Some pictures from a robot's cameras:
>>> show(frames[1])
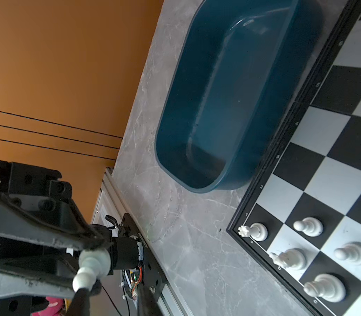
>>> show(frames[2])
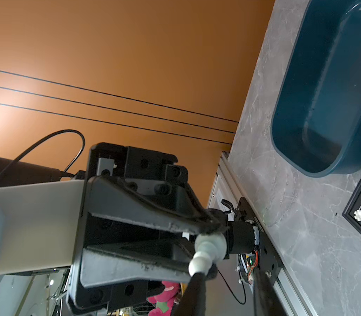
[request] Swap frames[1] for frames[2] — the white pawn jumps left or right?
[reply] right
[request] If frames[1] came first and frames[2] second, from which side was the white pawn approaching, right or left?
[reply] left
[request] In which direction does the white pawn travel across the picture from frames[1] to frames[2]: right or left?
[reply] right
